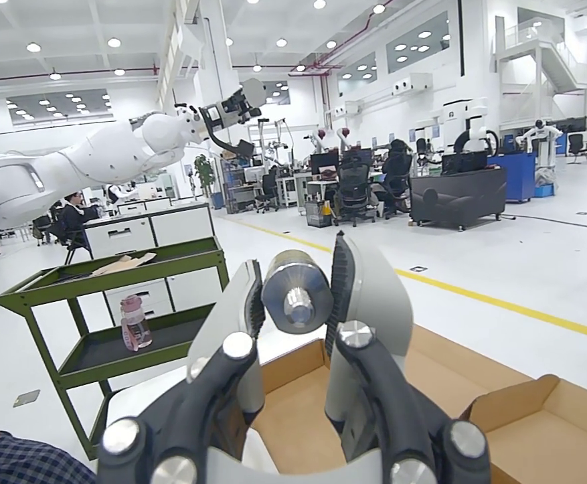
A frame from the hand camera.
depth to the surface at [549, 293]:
1.86 metres.
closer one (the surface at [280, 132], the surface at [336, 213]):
The surface at [336, 213].
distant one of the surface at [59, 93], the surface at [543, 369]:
The surface at [59, 93].
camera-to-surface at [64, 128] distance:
6.71 metres.
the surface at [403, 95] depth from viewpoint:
6.31 metres.
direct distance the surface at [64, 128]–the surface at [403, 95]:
6.89 metres.
